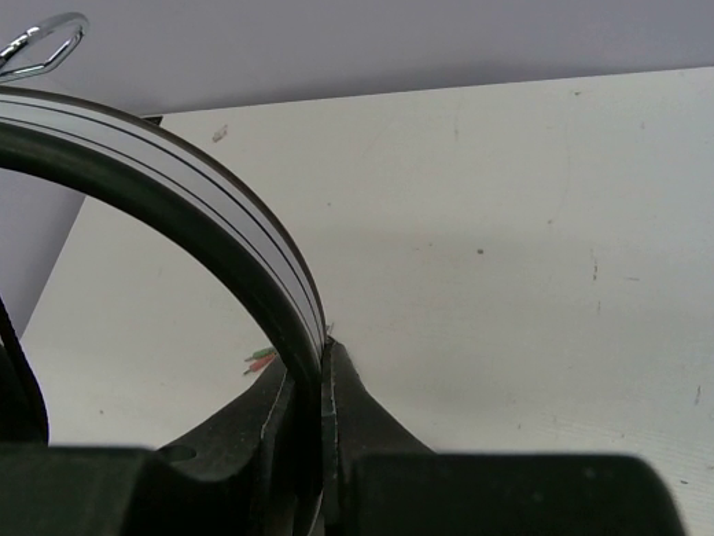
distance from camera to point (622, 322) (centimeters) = 48.0
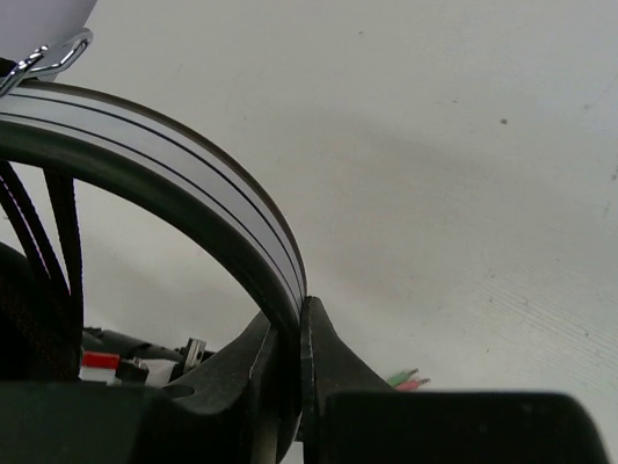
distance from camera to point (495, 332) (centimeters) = 41.3
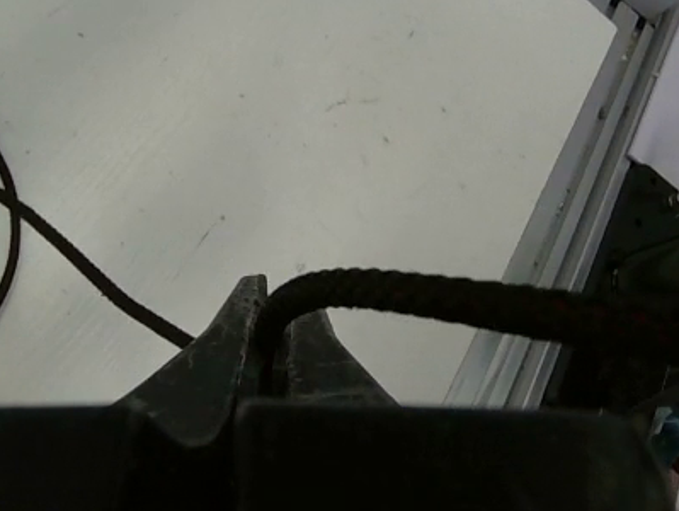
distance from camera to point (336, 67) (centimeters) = 39.7
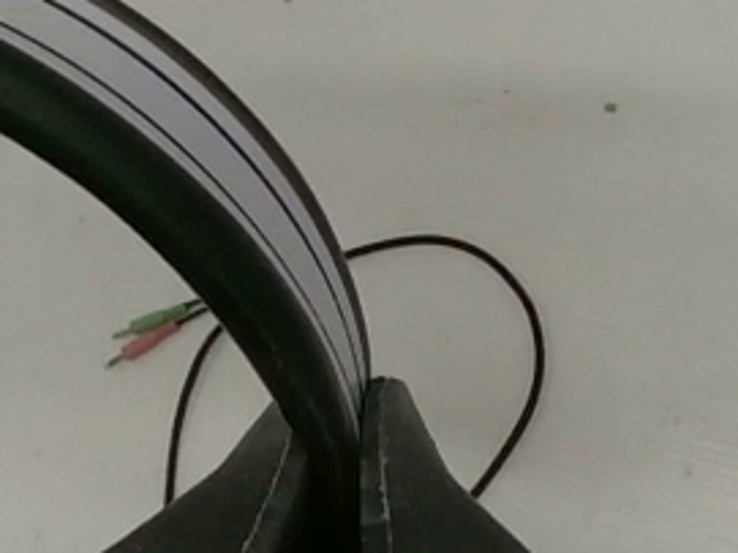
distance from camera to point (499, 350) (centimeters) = 51.3
